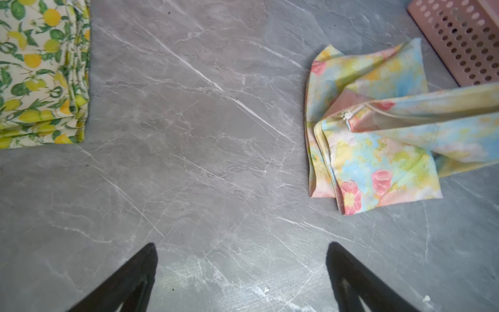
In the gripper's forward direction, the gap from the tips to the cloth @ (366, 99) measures 20.2 cm.
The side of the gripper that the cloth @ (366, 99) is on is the right.
